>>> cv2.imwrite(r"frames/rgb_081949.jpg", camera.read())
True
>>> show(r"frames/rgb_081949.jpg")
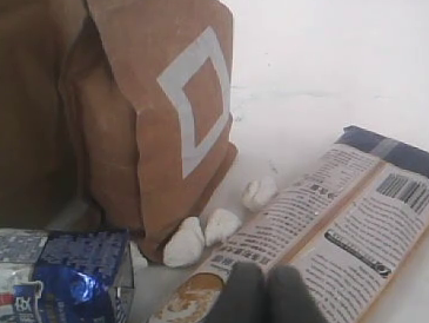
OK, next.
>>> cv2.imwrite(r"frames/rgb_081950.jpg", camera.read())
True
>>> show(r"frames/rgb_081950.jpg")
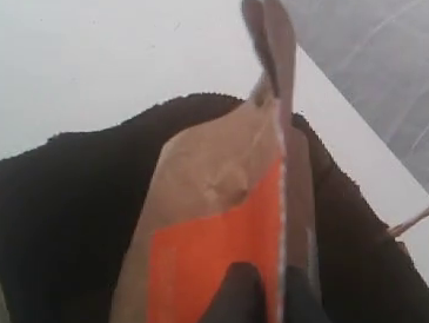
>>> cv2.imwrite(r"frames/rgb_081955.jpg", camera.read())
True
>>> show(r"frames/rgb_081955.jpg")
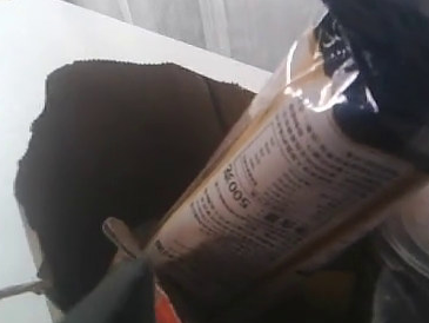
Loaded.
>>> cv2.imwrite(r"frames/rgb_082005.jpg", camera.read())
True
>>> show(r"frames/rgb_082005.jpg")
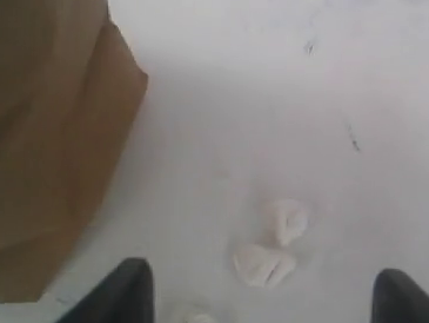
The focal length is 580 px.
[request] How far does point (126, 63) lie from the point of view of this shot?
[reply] 0.337 meters
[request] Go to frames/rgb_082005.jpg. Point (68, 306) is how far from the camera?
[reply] 0.316 meters
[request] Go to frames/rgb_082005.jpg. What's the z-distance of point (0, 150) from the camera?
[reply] 0.220 meters
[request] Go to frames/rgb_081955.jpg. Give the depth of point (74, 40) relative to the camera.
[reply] 0.998 meters
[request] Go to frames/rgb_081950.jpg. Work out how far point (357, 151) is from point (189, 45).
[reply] 0.240 meters
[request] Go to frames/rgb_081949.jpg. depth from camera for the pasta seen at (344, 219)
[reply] 0.345 meters
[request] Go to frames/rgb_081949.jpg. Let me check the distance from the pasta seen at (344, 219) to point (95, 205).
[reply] 0.148 meters
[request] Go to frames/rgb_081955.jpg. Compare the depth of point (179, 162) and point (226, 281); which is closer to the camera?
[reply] point (226, 281)
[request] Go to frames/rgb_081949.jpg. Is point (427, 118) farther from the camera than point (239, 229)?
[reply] yes
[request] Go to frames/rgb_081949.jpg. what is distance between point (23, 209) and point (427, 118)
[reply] 0.324 meters
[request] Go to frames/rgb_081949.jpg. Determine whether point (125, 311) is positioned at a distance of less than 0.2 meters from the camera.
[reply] no
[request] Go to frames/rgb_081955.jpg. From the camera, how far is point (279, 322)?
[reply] 0.307 meters
